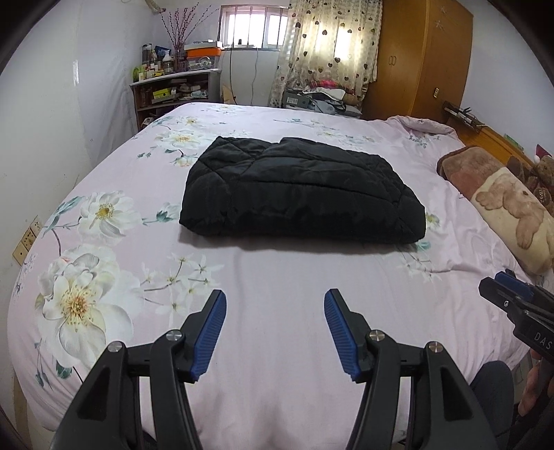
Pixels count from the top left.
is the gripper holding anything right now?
no, the gripper fingers look open and empty.
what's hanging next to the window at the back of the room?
a light patterned curtain is hanging next to the window.
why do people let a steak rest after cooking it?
resting helps the meat hold on to its juices when you cut it.
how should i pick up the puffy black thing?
pinch a fold of fabric and lift gently
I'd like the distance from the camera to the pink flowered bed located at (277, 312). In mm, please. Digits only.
280
